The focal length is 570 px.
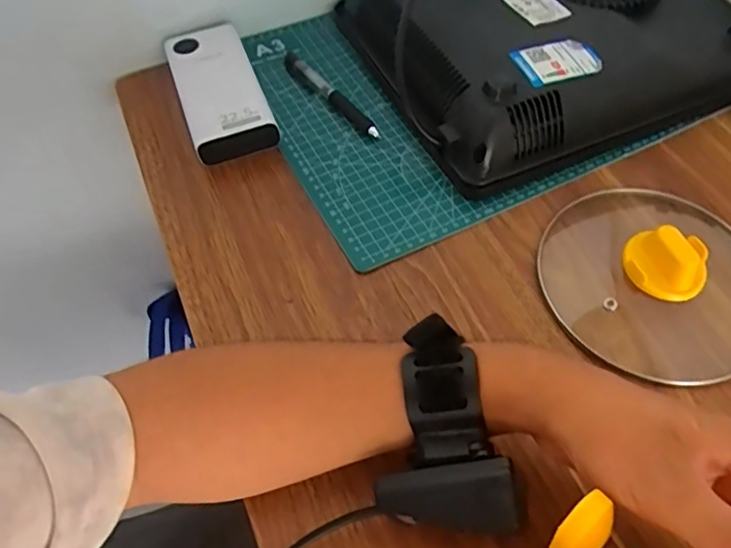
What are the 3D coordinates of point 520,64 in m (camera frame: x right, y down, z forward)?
(0.123, -0.166, 0.445)

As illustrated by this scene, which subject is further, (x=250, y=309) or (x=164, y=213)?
(x=164, y=213)

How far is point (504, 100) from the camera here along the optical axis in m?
0.416

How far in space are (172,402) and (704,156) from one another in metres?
0.450

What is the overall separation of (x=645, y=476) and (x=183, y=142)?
39.8 centimetres

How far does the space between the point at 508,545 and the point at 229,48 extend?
0.445 meters

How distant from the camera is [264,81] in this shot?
52.6 cm

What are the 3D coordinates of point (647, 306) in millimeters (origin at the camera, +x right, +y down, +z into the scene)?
(187, 22, 369)

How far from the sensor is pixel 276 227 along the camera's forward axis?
17.06 inches

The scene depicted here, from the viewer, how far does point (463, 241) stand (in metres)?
0.417

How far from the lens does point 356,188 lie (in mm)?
446

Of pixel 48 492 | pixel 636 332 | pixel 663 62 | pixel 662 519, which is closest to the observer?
pixel 662 519

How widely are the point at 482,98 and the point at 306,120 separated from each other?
6.16 inches

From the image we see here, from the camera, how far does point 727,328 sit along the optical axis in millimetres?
365

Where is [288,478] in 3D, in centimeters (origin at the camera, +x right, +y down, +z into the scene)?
(-4.0, 10.7, 30.0)

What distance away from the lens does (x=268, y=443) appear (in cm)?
28.6

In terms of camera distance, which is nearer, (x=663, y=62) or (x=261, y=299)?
(x=261, y=299)

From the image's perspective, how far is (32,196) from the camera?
2.431ft

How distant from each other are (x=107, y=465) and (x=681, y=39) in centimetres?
53.4

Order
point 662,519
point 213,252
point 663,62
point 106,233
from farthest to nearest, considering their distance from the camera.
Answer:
point 106,233 → point 663,62 → point 213,252 → point 662,519

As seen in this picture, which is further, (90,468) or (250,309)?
(250,309)

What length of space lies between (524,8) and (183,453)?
44.5 cm

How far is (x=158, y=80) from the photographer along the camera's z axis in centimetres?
53.2
